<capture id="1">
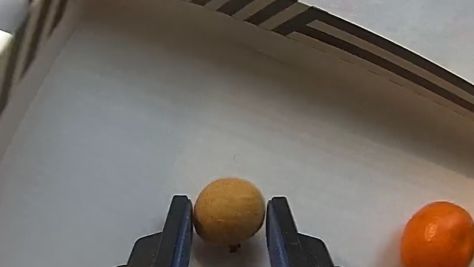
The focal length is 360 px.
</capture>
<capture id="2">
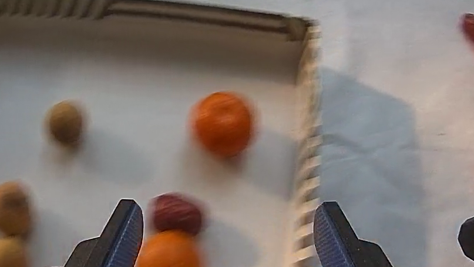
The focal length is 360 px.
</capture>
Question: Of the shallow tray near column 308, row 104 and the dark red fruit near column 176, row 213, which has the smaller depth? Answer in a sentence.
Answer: From the camera's viewpoint, the closer of the shallow tray near column 308, row 104 and the dark red fruit near column 176, row 213 is the dark red fruit.

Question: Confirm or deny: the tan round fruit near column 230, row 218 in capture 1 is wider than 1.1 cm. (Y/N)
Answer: Y.

